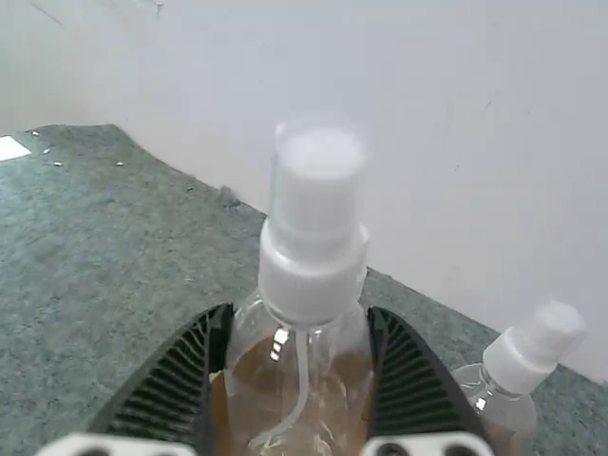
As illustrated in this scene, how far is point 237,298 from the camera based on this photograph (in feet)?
1.192

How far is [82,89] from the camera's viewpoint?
2.061ft

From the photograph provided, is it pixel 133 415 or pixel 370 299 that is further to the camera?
pixel 370 299

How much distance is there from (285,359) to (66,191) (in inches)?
17.17

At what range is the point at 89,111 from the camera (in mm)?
632

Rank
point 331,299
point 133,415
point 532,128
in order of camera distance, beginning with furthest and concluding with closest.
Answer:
point 532,128 → point 331,299 → point 133,415

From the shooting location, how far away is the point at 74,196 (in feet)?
1.493

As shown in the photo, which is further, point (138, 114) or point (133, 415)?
point (138, 114)

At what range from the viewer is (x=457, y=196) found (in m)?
0.365

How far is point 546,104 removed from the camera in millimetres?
314

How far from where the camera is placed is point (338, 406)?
0.119m

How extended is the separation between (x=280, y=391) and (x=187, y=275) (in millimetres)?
280

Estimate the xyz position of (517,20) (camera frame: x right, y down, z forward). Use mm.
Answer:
(147, -150, 309)

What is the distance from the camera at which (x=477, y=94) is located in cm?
33.8

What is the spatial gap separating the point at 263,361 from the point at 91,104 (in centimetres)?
63.2

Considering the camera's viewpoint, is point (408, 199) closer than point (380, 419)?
No

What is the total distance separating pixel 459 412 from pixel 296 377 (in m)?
0.045

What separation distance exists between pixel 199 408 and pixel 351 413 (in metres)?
0.048

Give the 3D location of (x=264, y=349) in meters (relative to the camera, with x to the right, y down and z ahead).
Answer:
(-0.013, 0.032, 0.116)

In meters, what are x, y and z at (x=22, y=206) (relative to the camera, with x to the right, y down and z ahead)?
(-0.284, -0.022, 0.419)

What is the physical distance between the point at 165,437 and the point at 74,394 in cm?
22.5

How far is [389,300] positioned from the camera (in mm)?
398

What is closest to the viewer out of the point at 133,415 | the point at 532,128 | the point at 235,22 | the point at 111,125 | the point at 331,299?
the point at 133,415
